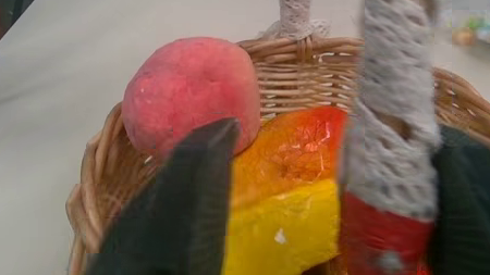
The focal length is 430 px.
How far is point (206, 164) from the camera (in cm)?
7.5
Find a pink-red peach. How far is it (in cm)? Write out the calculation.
Position in the image: (197, 80)
Edges: (123, 102), (258, 91)
Span in pixels = √((258 − 123)² + (102 − 91)²) = 135 px
Physical span ≈ 5.8 cm
Distance = focal length × physical span / span in pixels = 430 × 5.8 / 135 = 18.5 cm
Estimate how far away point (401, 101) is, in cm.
6.9
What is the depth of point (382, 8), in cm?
6.8
